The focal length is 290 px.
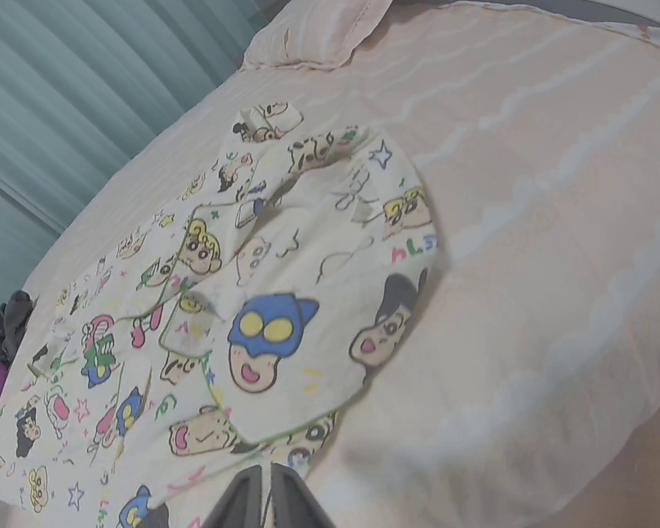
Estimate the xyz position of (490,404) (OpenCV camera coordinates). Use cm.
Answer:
(7.0, 5.4, 10.7)

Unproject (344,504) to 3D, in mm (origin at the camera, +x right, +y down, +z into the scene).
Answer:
(11, 98, 96)

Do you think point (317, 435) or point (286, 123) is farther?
point (286, 123)

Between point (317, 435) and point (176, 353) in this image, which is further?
point (176, 353)

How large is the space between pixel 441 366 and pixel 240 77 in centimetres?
105.5

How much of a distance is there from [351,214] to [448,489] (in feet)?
0.54

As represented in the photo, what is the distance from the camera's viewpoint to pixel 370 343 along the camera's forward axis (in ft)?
0.41

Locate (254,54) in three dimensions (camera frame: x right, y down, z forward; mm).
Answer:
(-193, -656, 794)

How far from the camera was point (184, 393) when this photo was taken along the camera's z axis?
13.9cm

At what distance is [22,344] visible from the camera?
1.408 ft

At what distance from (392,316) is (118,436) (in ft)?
0.67

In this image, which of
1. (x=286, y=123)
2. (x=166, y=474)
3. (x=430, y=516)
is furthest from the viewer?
(x=286, y=123)

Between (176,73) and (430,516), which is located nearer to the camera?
(430,516)

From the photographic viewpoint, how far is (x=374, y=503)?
94mm

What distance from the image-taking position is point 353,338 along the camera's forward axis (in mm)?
123

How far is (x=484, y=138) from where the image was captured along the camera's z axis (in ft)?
0.69

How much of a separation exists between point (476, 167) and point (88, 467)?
365 millimetres

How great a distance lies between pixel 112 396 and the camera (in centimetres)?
17.9

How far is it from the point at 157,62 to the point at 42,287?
3.989ft

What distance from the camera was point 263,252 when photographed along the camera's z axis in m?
0.22

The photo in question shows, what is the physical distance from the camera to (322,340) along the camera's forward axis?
0.402ft

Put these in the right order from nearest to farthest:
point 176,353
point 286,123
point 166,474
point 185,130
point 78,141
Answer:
point 166,474 < point 176,353 < point 286,123 < point 185,130 < point 78,141

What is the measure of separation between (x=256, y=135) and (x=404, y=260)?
277 mm
